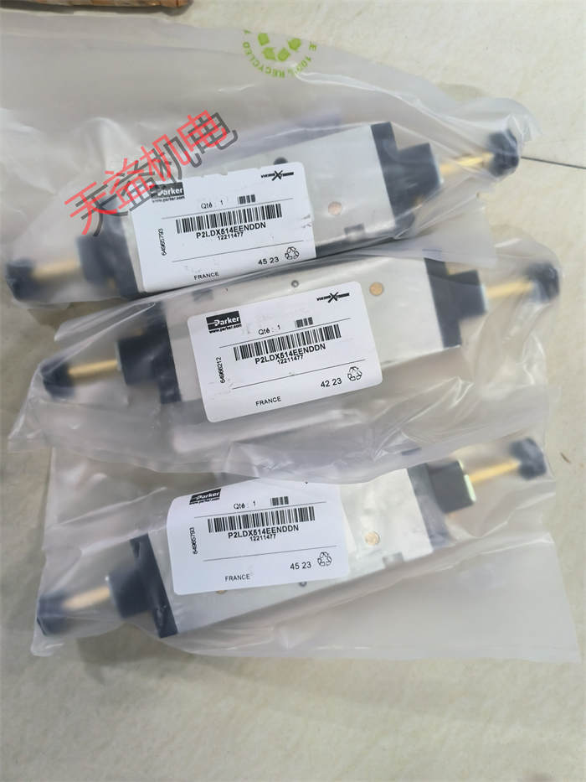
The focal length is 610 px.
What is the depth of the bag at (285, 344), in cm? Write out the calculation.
Edges: (13, 435), (540, 320)
Physical size ≈ 25.6 cm
Size in the image = √((540 − 13)² + (435 − 320)²) = 539 px
Depth = focal length × physical size / size in the image = 610 × 25.6 / 539 = 29.0 cm
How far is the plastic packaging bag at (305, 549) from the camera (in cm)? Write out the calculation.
Edges: (44, 546), (556, 553)
Physical size ≈ 26.3 cm
Size in the image = √((556 − 44)² + (553 − 546)²) = 512 px
Depth = focal length × physical size / size in the image = 610 × 26.3 / 512 = 31.3 cm
